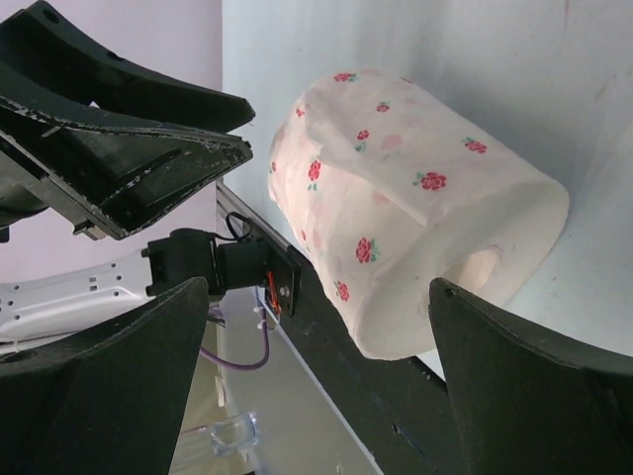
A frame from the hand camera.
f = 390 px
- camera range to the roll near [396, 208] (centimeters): 14.0
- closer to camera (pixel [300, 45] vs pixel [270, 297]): pixel [300, 45]
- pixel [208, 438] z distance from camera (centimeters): 65.9
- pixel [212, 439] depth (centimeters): 66.2
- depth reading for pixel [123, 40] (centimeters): 62.5
